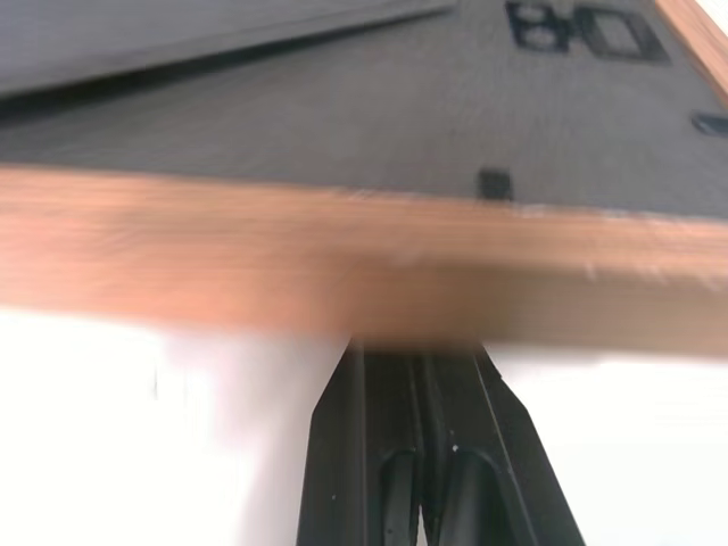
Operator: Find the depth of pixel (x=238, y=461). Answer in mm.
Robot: Pixel (x=238, y=461) sits about 90 mm away.
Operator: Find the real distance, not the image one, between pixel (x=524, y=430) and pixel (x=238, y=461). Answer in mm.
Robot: About 57 mm apart.
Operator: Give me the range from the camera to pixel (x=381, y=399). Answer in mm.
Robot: Depth: 66 mm.
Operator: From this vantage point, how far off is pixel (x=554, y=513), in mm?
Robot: It's roughly 55 mm from the lens.
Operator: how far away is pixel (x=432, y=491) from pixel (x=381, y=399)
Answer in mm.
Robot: approx 15 mm
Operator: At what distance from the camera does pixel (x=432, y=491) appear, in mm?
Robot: The depth is 64 mm.
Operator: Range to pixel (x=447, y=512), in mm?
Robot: Depth: 63 mm.
